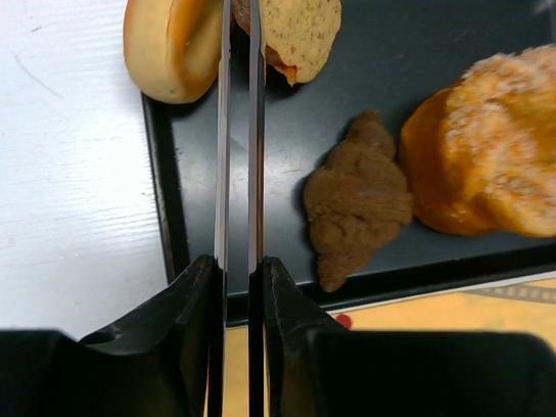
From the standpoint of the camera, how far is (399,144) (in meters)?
0.306

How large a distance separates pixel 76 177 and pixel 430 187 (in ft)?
0.781

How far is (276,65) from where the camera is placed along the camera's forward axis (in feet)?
0.805

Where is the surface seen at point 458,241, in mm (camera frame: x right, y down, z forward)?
(139, 26, 316)

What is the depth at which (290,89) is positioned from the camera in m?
0.292

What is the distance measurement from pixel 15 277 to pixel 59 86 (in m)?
0.132

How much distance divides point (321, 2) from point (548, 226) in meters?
0.188

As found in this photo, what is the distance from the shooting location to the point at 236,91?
0.280 meters

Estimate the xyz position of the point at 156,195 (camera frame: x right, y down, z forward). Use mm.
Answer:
(-77, -8, 251)

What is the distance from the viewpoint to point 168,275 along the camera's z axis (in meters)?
0.253

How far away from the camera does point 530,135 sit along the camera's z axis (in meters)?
0.274

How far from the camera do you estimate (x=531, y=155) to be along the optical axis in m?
0.275

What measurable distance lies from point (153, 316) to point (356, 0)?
29.3 cm

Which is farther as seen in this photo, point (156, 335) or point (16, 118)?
point (16, 118)

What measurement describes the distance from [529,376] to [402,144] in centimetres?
28.2

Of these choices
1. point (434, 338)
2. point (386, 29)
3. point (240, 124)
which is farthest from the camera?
point (386, 29)

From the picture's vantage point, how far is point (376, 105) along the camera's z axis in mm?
305

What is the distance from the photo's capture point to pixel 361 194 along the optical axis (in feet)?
0.813

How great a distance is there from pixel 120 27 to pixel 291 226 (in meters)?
0.182

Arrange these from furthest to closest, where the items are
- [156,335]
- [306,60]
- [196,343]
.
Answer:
[306,60] > [196,343] > [156,335]

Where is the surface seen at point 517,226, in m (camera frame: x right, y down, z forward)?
(0.139, 0.010, 0.239)

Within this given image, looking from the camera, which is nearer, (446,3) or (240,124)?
(240,124)

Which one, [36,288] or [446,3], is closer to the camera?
[36,288]
